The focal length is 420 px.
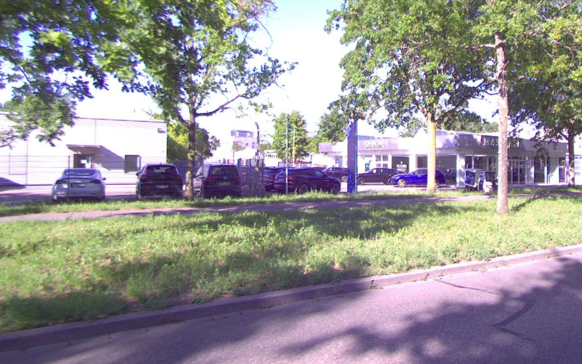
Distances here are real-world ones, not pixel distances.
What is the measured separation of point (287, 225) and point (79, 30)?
537cm

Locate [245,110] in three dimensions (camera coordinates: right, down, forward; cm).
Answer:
(-172, -266, 1652)

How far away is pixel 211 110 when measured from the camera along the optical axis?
17.2 m

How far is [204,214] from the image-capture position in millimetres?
10474

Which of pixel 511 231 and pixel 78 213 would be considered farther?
pixel 78 213

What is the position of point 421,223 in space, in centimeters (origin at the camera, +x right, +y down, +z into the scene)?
(296, 91, 941)

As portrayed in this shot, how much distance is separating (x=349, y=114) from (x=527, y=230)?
12.9 meters

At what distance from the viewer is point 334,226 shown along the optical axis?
9054 millimetres

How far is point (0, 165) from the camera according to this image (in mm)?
29209

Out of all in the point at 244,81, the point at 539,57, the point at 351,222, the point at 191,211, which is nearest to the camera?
the point at 351,222

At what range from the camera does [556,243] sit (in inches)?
287

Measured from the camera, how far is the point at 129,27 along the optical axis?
15.2 feet

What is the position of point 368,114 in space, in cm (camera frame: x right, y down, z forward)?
(404, -337, 2161)

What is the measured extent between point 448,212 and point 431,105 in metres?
10.6

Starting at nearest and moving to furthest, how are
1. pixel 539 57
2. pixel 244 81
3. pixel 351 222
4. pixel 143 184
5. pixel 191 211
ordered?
pixel 351 222
pixel 191 211
pixel 539 57
pixel 244 81
pixel 143 184

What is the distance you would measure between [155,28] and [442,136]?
36.1 m

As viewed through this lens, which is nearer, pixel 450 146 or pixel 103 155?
pixel 103 155

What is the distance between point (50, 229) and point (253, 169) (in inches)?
508

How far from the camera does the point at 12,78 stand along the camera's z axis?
950 centimetres

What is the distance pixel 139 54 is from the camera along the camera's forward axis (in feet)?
15.1

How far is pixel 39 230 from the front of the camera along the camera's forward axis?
336 inches

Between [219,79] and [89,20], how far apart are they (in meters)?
13.8

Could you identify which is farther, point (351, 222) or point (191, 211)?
point (191, 211)
